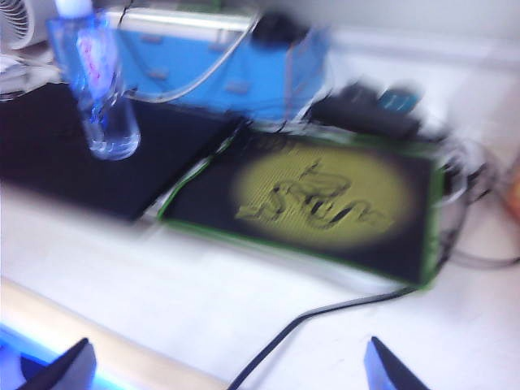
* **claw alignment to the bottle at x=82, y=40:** 18.1 centimeters to the left / 1.9 centimeters up.
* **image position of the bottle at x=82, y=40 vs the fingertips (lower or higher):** Higher.
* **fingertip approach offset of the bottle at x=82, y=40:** 33.2 centimeters.
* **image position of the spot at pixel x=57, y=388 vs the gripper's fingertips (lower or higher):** Lower.
